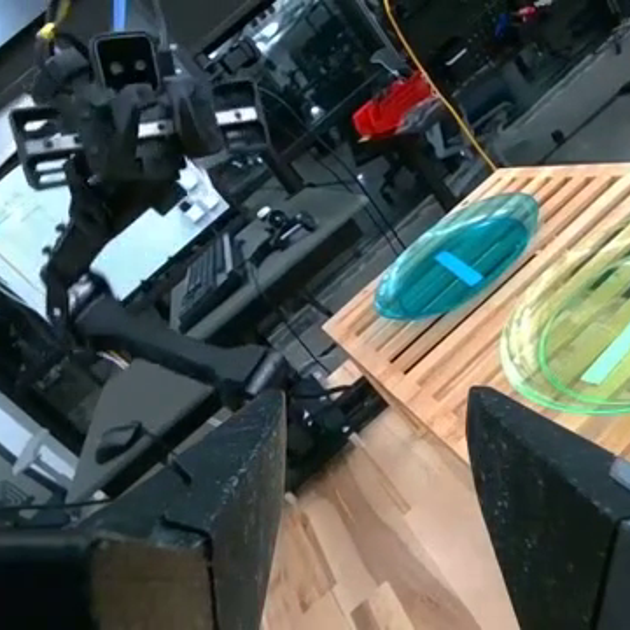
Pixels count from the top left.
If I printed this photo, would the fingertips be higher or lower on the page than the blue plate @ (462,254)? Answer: lower
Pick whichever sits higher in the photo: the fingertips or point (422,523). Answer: the fingertips
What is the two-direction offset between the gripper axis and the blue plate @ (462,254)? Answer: 10.6 cm right and 6.5 cm down
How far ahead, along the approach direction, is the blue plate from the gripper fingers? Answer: ~37.6 cm
